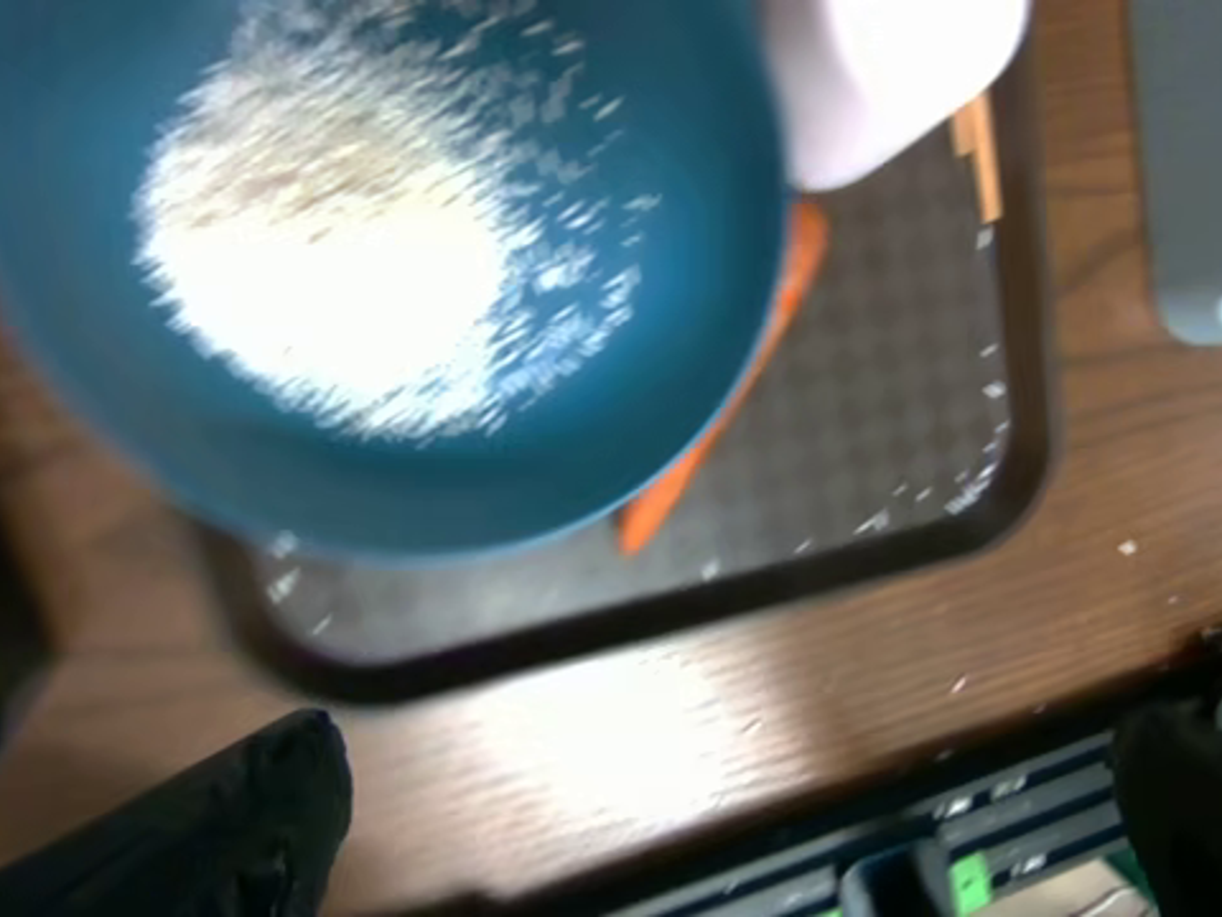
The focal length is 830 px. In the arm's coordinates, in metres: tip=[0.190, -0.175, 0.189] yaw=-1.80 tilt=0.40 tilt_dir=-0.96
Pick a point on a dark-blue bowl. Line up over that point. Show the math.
Dark-blue bowl: at (85, 67)
Where the gripper would land: (575, 487)
Gap right in the picture: about -0.124 m
Gap up in the picture: about 0.116 m
Picture right, in the arm's axes = (cos(yaw), sin(yaw)) = (cos(-1.80), sin(-1.80)) = (-0.227, -0.974)
Picture up, in the arm's axes = (-sin(yaw), cos(yaw)) = (0.974, -0.227)
Move = gap right * picture right + gap up * picture up = -0.124 * (-0.227, -0.974) + 0.116 * (0.974, -0.227) = (0.141, 0.094) m
Goal = tip + move = (0.190, -0.175) + (0.141, 0.094) = (0.331, -0.081) m
Distance to move = sqrt(0.141^2 + 0.094^2) = 0.169 m
Already lined up (within 0.02 m)? 0.169 >= 0.02, so no
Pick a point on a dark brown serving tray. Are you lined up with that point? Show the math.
Dark brown serving tray: at (877, 469)
Where the gripper would land: (575, 487)
Gap right in the picture: about 0.115 m
Gap up in the picture: about -0.004 m
Picture right, in the arm's axes = (cos(yaw), sin(yaw)) = (cos(-1.80), sin(-1.80)) = (-0.227, -0.974)
Picture up, in the arm's axes = (-sin(yaw), cos(yaw)) = (0.974, -0.227)
Move = gap right * picture right + gap up * picture up = 0.115 * (-0.227, -0.974) + (-0.004) * (0.974, -0.227) = (-0.030, -0.111) m
Goal = tip + move = (0.190, -0.175) + (-0.030, -0.111) = (0.160, -0.286) m
Distance to move = sqrt((-0.030)^2 + (-0.111)^2) = 0.115 m
Lined up (within 0.02 m)? 0.115 >= 0.02, so no
